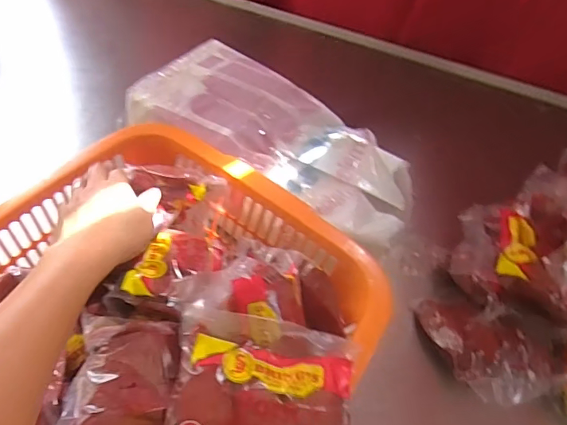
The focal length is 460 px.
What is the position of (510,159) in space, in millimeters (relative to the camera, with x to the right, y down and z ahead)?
(414, -97, 980)

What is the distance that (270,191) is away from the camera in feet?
1.672

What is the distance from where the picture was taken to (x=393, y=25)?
930 millimetres

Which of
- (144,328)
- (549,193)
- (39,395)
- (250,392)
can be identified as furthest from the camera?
(549,193)

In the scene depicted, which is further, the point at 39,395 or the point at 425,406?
the point at 425,406

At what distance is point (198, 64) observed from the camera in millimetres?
659

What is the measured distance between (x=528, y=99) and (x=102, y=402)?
894 millimetres

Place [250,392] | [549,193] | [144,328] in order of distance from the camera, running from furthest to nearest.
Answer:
1. [549,193]
2. [144,328]
3. [250,392]

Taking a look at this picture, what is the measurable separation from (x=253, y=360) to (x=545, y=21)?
796mm

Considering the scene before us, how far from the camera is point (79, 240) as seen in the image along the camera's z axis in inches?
13.75

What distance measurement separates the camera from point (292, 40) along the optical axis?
1005mm

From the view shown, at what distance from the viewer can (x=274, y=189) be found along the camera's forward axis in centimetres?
51.2

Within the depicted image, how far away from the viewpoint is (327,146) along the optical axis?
654mm

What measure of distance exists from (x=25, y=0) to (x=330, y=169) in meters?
0.924

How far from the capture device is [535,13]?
86.4 centimetres

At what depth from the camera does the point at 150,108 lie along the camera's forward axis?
0.612m

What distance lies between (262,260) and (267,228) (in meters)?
0.054

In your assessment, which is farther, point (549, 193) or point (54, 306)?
point (549, 193)

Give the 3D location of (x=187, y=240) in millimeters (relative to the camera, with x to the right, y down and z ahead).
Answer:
(-104, 30, 485)

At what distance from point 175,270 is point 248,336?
0.107 meters

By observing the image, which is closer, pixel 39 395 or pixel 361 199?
pixel 39 395

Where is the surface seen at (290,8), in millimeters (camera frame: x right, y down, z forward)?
(4, -414, 984)

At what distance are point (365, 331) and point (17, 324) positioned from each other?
0.966 feet
